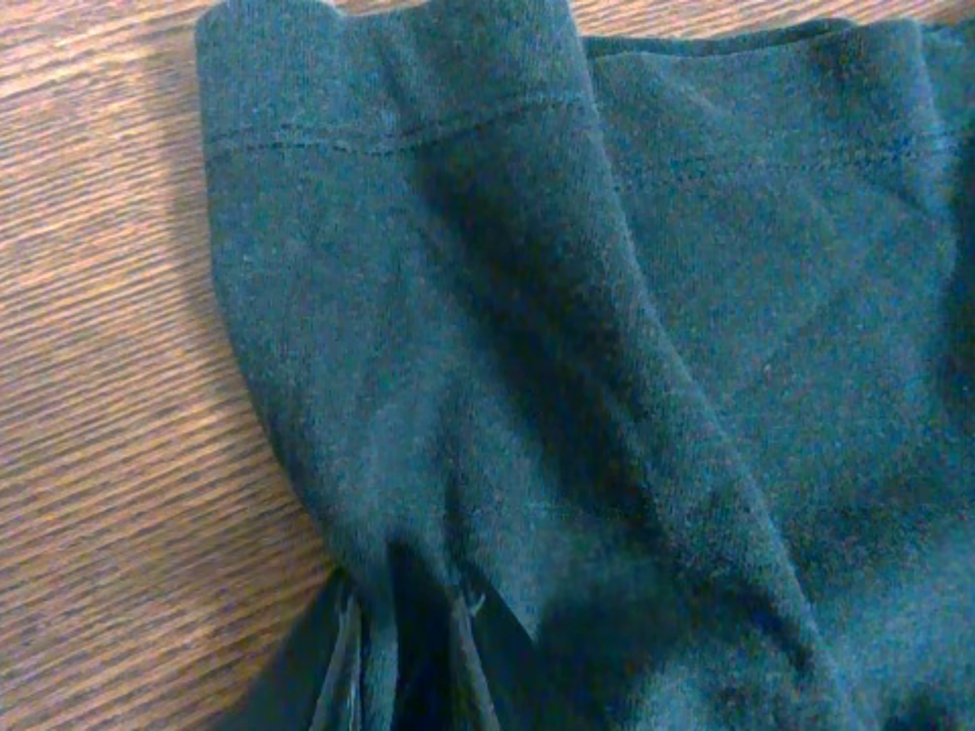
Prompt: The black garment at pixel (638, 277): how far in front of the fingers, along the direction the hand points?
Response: 3.5 cm

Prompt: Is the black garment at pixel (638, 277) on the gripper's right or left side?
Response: Right

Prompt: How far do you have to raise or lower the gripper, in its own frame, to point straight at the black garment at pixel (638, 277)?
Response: 3.7 cm up

